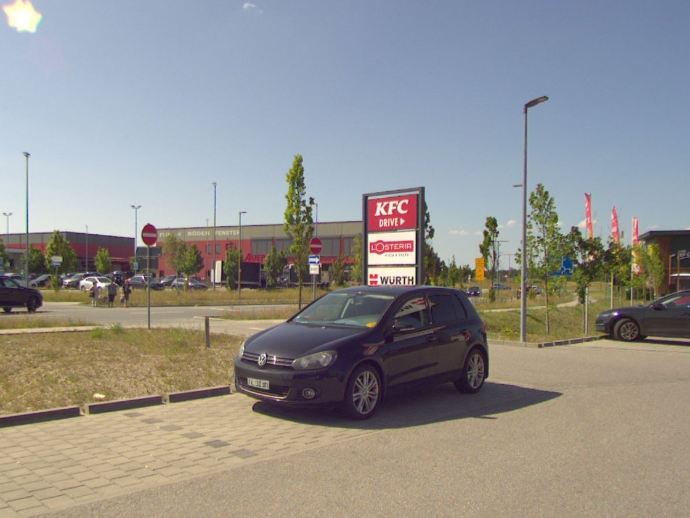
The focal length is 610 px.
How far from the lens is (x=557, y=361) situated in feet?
41.4

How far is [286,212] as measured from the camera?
91.6 ft

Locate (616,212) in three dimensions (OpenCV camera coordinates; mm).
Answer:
(16345, -2697, 40889)

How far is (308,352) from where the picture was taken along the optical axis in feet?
22.3

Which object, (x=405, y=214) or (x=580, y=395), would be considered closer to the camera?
(x=580, y=395)

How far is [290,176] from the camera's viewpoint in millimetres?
27591

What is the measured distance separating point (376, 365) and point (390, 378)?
0.23 metres

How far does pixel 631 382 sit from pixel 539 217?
1806 cm

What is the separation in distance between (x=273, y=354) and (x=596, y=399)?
453cm

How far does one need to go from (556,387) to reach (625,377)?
187cm

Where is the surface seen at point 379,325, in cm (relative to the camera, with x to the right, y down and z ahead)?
(40, 77, 747)

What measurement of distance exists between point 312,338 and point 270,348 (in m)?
0.50

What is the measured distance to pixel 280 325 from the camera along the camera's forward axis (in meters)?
7.93

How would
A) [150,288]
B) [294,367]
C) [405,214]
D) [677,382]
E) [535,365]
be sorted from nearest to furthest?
[294,367]
[677,382]
[535,365]
[405,214]
[150,288]

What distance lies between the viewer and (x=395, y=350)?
733 cm

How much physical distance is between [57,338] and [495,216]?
36.7 m

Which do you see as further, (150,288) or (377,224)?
(150,288)

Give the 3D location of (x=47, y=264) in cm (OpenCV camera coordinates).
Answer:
(-2313, 37, 4489)

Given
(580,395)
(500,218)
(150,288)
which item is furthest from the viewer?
(150,288)

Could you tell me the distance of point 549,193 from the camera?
27.4 meters

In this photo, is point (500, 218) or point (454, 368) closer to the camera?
point (454, 368)

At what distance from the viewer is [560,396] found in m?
8.79

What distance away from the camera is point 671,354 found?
14.6m
